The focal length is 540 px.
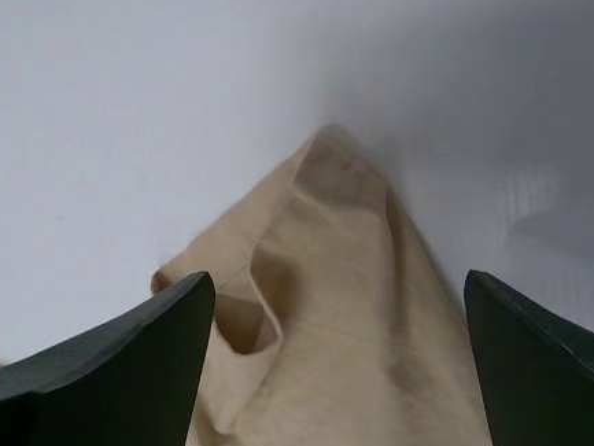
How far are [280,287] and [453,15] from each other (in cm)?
11.5

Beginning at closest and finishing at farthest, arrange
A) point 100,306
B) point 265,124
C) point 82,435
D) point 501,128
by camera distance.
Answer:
point 82,435 → point 501,128 → point 265,124 → point 100,306

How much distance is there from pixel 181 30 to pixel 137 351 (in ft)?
0.53

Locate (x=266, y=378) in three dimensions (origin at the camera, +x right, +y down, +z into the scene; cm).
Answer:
(-1.3, 7.0, 24.3)

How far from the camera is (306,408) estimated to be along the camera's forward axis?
23.3 centimetres

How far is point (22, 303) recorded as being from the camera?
1.216ft

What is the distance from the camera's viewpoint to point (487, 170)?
0.16 m

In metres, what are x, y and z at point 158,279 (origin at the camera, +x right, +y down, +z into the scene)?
(-0.068, 0.028, 0.270)

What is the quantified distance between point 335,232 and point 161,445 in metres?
0.10

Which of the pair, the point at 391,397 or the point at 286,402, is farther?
the point at 286,402

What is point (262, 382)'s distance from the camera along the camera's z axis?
0.24 m

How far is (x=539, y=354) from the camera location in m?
0.09

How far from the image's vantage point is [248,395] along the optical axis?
242 millimetres

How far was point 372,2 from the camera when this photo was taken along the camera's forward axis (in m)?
0.17

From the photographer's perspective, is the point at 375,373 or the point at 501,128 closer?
the point at 501,128

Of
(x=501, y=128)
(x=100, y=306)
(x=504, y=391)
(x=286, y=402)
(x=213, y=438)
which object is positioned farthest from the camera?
(x=100, y=306)

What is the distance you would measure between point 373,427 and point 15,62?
26.7cm

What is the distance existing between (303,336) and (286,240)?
0.05 metres

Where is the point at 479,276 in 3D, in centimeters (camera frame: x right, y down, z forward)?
(4.8, 1.4, 13.7)

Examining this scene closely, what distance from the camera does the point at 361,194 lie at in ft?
0.58

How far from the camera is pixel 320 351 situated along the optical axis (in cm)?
22.1

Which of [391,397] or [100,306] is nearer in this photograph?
[391,397]

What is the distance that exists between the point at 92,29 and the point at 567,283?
23.3 centimetres
